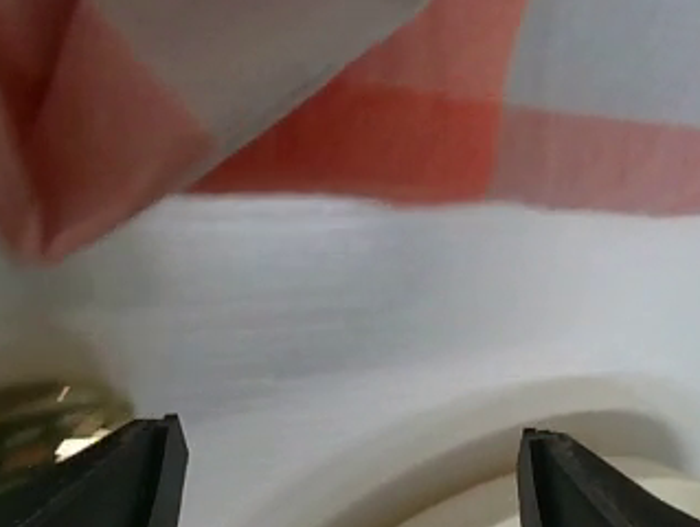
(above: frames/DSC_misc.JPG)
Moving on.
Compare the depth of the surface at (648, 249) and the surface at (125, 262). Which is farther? The surface at (648, 249)
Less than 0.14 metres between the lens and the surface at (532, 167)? No
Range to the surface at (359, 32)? ~0.140 metres
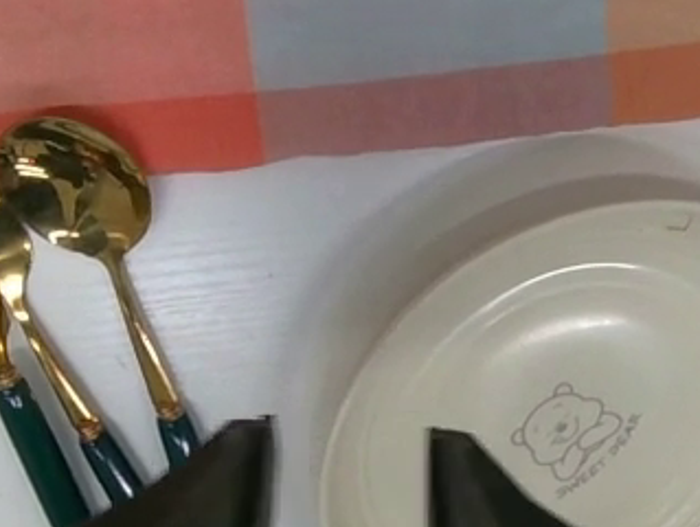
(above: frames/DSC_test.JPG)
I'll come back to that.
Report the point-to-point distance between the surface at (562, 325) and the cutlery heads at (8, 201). ~0.180 metres
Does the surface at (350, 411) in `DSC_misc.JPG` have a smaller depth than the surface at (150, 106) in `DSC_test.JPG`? Yes
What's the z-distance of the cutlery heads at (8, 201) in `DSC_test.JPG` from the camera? ~0.235 metres
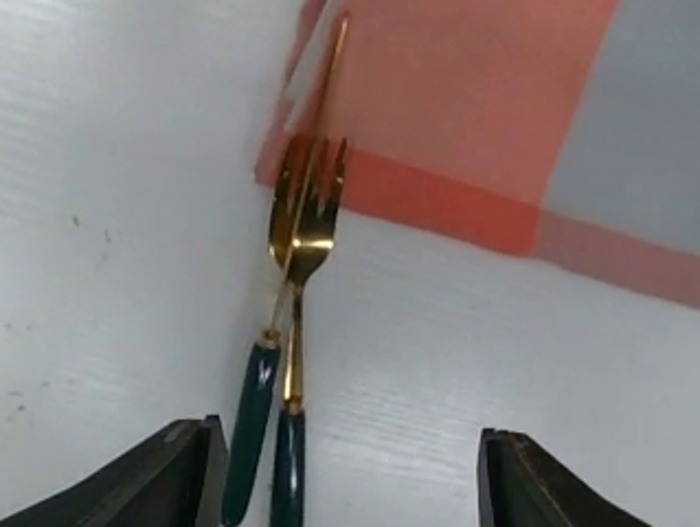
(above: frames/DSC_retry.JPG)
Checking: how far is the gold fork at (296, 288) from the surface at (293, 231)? ~0.024 metres
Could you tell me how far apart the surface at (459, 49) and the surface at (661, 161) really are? ~0.093 metres
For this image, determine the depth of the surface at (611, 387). ~0.365 metres
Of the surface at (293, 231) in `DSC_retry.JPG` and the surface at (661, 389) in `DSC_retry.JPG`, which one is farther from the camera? The surface at (661, 389) in `DSC_retry.JPG`
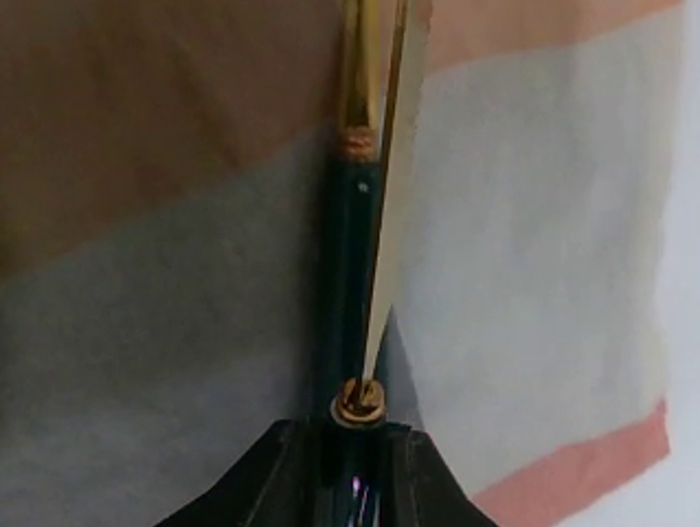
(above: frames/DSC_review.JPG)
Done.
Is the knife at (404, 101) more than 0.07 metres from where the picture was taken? Yes
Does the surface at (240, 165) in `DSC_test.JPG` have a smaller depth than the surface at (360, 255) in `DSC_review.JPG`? No
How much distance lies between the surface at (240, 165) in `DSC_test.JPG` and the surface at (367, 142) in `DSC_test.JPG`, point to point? ~0.038 metres
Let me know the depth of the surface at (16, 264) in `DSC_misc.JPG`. ~0.146 metres
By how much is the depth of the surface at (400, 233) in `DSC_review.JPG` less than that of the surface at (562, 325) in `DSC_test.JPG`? 0.129 metres
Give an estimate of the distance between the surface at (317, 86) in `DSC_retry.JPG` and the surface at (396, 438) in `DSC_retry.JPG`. ~0.145 metres
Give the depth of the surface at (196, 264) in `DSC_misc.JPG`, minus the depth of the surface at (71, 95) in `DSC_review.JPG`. 0.035 metres
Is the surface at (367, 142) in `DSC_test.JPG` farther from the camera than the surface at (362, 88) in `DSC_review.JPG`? Yes
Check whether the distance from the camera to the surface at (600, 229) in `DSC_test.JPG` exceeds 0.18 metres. Yes
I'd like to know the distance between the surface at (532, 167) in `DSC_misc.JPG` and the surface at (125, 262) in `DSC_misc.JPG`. ~0.083 metres
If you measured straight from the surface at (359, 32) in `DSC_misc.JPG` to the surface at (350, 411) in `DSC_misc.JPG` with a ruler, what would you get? ~0.099 metres
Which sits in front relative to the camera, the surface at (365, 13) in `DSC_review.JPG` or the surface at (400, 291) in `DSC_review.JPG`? The surface at (365, 13) in `DSC_review.JPG`
